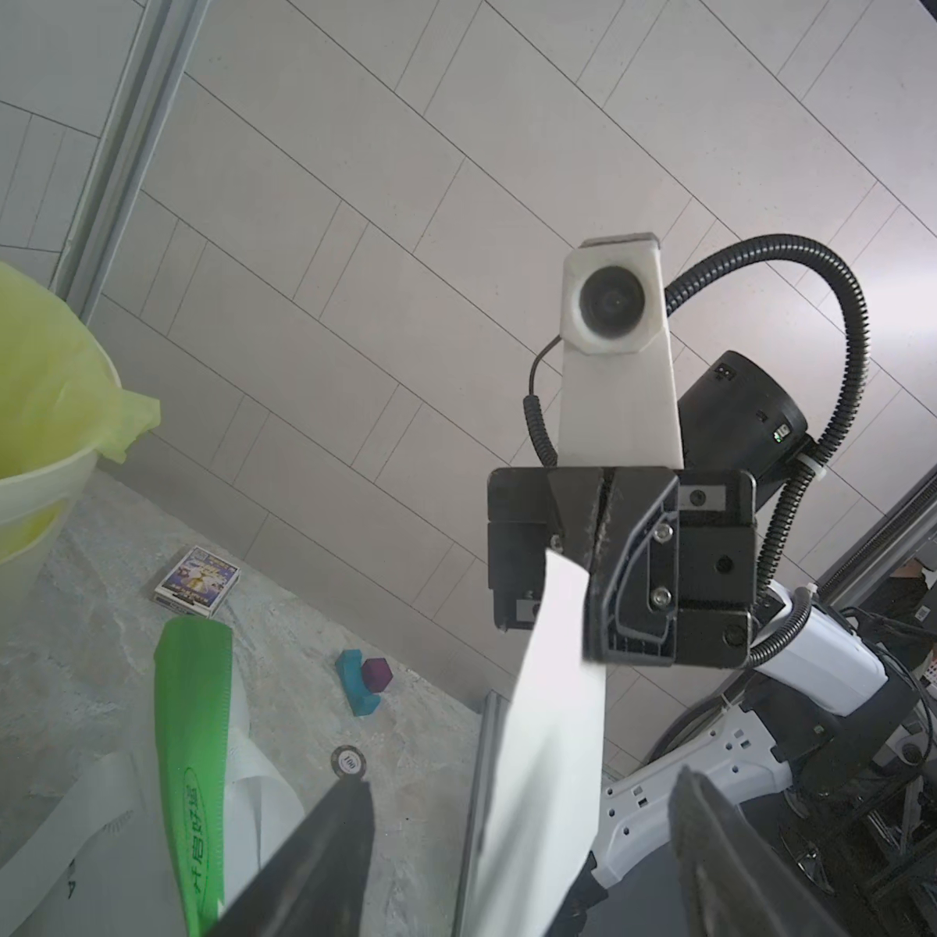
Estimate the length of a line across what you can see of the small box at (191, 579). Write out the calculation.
True size ~ 6.4 cm
Opposite edges: (173, 567), (222, 601)
Apparent size = sqrt((222 - 173)**2 + (601 - 567)**2) = 60 px
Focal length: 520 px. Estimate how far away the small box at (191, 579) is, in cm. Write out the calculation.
Distance from the camera = focal length * true size / apparent size = 520 * 6.4 / 60 = 55.5 cm
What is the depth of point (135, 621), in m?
0.533
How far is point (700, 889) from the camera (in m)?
0.078
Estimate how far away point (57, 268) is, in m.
0.597
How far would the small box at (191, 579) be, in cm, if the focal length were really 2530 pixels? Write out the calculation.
Distance from the camera = focal length * true size / apparent size = 2530 * 6.4 / 60 = 269.9 cm
